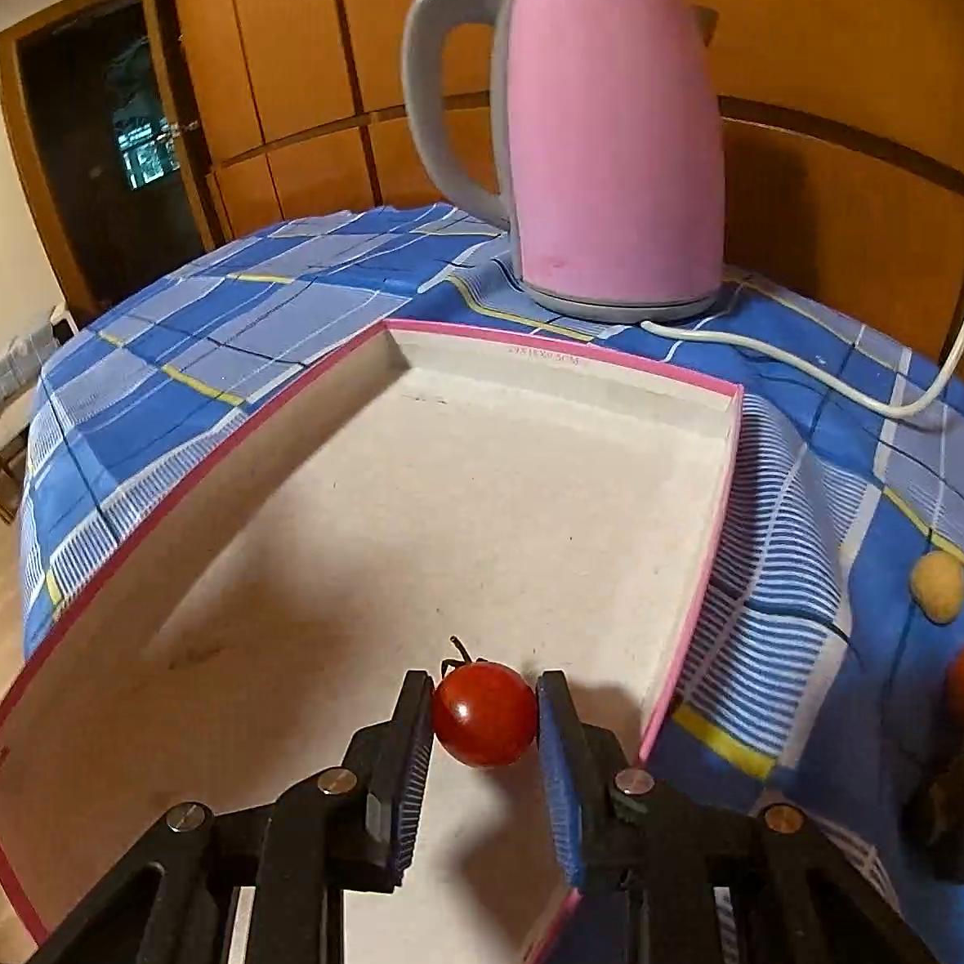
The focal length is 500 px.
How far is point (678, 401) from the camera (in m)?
0.192
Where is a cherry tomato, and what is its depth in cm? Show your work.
Position in the image: (484, 715)
Endpoints: (454, 758), (506, 665)
Apparent size = √((506 − 454)² + (758 − 665)²) = 107 px
Actual size ≈ 2.6 cm
Distance = focal length × actual size / apparent size = 500 × 2.6 / 107 = 12.1 cm
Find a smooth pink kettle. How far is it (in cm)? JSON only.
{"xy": [613, 145], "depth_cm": 19.5}
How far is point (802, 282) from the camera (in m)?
0.313
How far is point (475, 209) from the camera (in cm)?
26.8
